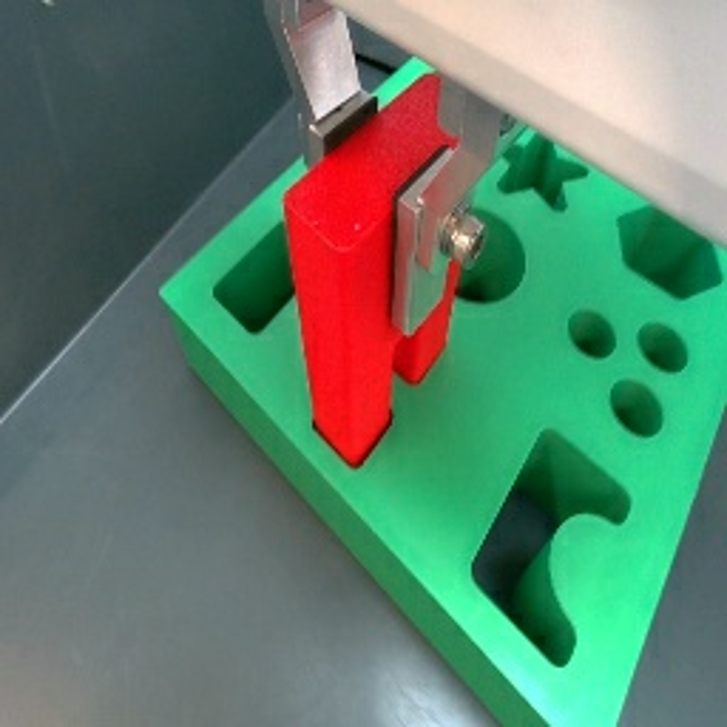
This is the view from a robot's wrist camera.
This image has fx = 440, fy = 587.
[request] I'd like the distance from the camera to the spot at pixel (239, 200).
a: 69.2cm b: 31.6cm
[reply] b
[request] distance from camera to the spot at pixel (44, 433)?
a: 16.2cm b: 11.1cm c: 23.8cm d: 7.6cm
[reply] c
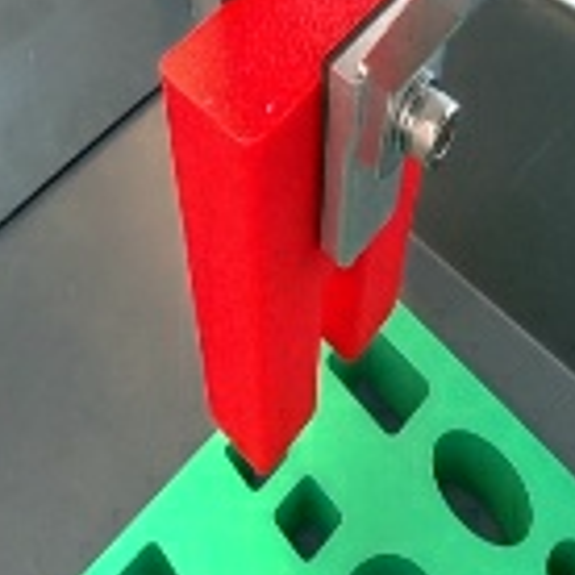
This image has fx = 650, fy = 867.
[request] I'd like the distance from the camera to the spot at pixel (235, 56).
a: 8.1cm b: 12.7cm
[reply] b
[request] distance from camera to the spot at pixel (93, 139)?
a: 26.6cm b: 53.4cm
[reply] b
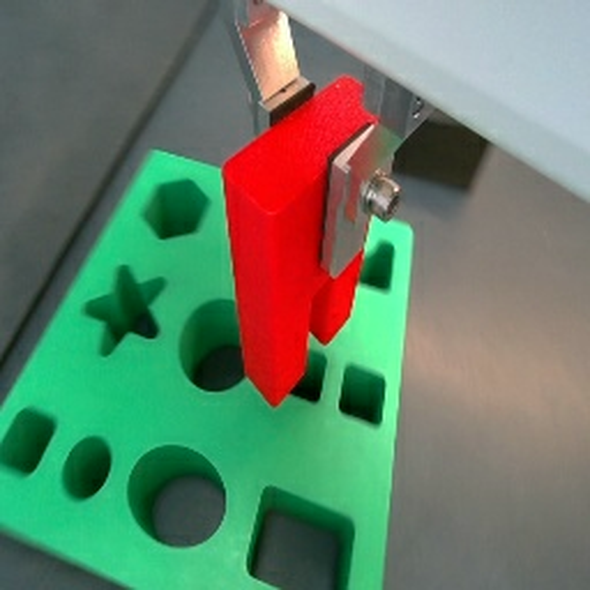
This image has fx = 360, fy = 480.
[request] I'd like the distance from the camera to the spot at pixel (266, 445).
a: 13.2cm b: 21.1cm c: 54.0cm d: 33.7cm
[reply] b
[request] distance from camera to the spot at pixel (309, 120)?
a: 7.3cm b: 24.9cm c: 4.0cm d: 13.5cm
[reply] d
